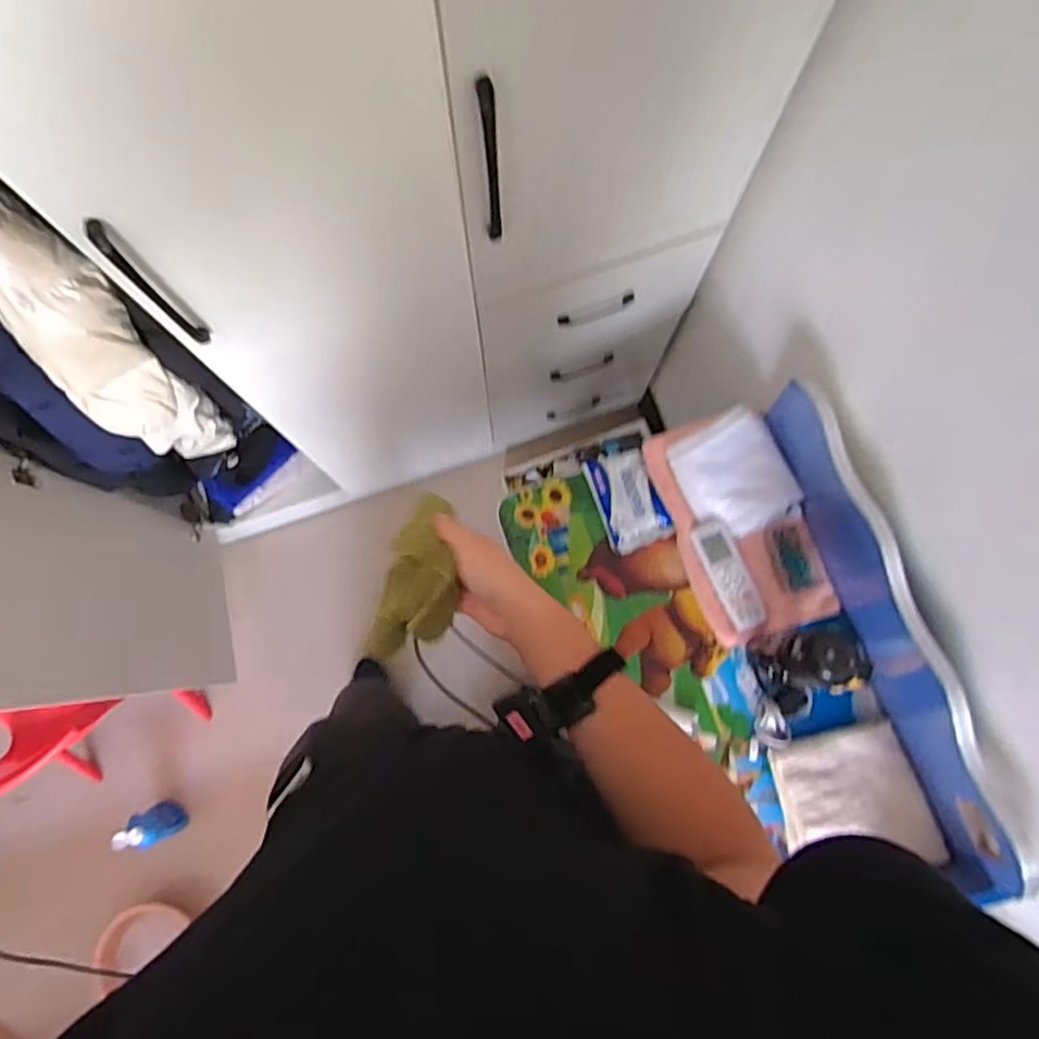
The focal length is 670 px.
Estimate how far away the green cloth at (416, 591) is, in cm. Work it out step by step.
Edge pixels: (437, 496), (387, 666)
Actual size parallel to the image plane ≈ 17.2 cm
Apparent size = √((437 − 387)² + (666 − 496)²) = 177 px
Distance = focal length × actual size / apparent size = 670 × 17.2 / 177 = 65.1 cm
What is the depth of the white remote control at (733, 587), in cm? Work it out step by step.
Edge pixels: (703, 522), (755, 632)
Actual size parallel to the image plane ≈ 17.5 cm
Apparent size = √((755 − 703)² + (632 − 522)²) = 122 px
Distance = focal length × actual size / apparent size = 670 × 17.5 / 122 = 96.1 cm
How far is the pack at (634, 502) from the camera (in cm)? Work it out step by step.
Edge pixels: (610, 453), (647, 546)
Actual size parallel to the image plane ≈ 15.2 cm
Apparent size = √((647 − 610)² + (546 − 453)²) = 100 px
Distance = focal length × actual size / apparent size = 670 × 15.2 / 100 = 101.8 cm
